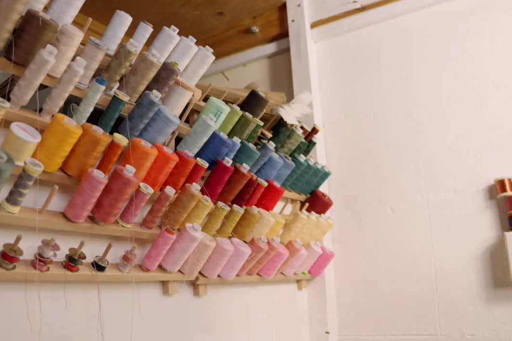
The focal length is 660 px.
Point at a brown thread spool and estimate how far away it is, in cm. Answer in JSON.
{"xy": [31, 37], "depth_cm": 63.3}
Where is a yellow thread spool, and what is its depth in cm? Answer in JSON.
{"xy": [57, 142], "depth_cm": 64.2}
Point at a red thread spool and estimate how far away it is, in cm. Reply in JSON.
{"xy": [115, 194], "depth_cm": 66.7}
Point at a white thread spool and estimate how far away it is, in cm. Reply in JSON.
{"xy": [32, 76], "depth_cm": 63.3}
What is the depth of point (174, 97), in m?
0.772
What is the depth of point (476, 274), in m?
0.909
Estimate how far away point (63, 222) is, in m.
0.657
